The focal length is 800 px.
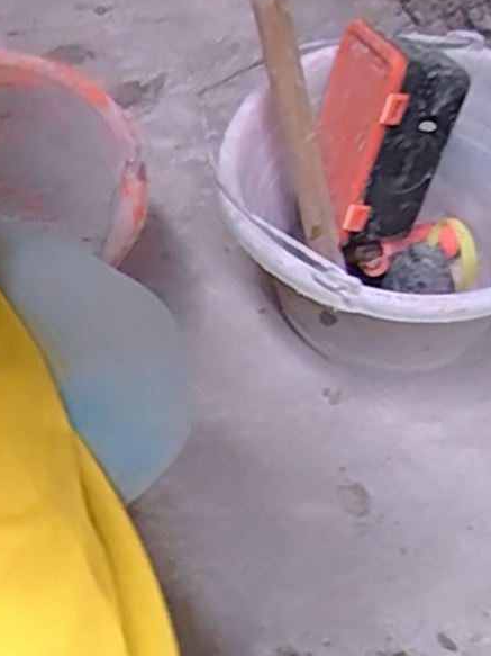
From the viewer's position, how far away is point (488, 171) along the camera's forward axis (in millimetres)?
625

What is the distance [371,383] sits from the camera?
0.609 metres

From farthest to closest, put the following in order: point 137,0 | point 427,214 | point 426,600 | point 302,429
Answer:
1. point 137,0
2. point 427,214
3. point 302,429
4. point 426,600

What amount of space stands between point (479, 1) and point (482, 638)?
555mm

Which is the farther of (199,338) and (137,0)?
(137,0)

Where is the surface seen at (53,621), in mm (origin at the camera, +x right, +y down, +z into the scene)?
(-62, 95, 256)

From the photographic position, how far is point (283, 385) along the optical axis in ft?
2.033

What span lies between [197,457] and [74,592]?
0.338 metres

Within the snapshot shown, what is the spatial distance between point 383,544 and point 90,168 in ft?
1.145

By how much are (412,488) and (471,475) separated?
0.046m

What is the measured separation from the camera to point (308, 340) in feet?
2.068

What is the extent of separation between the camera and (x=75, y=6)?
83.8cm

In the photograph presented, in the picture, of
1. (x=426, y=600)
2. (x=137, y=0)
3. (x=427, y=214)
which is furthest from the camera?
(x=137, y=0)

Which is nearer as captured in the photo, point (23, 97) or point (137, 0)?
point (23, 97)

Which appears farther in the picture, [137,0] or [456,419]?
[137,0]

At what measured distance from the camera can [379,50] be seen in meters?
0.538

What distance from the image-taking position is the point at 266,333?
645mm

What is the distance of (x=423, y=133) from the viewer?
55.6 centimetres

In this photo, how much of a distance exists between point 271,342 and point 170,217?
15.1cm

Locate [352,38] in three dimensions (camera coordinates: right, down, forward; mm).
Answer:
(74, -200, 565)

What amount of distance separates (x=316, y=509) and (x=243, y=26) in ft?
1.666

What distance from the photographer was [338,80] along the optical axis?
0.586 meters

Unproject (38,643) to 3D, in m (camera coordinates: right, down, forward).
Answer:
(-0.067, 0.101, 0.255)
